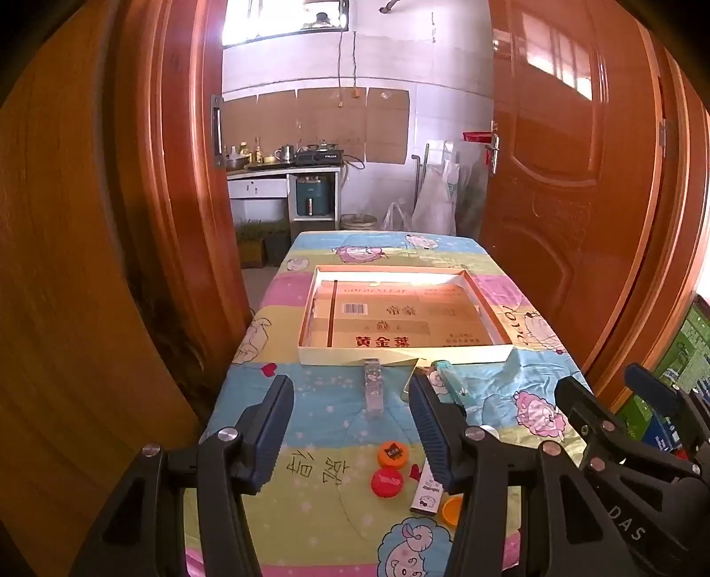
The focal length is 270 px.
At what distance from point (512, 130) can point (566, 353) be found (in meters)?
0.909

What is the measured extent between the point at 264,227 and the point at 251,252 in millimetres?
230

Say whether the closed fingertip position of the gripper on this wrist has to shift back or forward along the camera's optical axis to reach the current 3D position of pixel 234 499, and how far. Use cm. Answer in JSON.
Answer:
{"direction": "back", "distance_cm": 8.0}

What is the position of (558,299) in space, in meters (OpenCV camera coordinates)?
(0.631, -0.033, 0.664)

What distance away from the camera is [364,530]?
0.185 metres

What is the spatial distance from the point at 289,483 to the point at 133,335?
0.650 feet

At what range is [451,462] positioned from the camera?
66 mm

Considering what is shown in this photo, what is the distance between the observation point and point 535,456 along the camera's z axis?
0.200 ft

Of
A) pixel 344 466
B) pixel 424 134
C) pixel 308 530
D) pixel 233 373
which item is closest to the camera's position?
pixel 308 530

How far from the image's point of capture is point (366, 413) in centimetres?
29.5

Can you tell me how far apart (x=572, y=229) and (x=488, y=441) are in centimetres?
82.2

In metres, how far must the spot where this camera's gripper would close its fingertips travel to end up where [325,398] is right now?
0.195

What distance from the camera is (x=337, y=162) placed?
1559mm

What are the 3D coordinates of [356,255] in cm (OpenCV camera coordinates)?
(1.0, -13.1, 64.4)

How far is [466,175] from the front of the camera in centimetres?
159.0

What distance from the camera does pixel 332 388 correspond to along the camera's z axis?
32.4 cm

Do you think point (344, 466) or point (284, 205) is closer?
point (344, 466)

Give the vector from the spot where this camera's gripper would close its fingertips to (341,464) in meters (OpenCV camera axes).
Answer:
(-0.011, 0.120, 0.111)

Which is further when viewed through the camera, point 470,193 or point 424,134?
point 424,134

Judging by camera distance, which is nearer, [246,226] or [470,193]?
[470,193]

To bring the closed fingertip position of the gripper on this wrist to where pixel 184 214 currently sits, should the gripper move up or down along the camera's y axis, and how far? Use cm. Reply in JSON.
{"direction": "up", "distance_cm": 13.9}

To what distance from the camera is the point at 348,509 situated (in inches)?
7.96

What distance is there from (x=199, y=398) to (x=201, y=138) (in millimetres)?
307

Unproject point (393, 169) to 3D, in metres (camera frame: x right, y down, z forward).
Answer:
(0.334, -1.151, 2.005)

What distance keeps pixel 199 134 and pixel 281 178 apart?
156.8 cm

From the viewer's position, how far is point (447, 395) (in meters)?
0.313

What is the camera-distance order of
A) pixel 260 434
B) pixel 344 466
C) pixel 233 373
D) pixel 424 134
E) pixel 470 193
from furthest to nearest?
pixel 424 134 > pixel 470 193 > pixel 233 373 > pixel 344 466 > pixel 260 434
